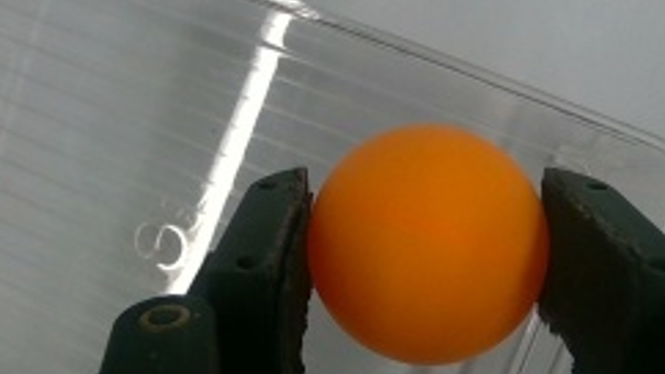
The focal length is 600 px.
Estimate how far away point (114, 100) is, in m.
0.212
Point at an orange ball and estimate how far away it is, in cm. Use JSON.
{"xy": [427, 226], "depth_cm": 7.8}
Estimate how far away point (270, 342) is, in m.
0.069
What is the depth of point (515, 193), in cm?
8.5
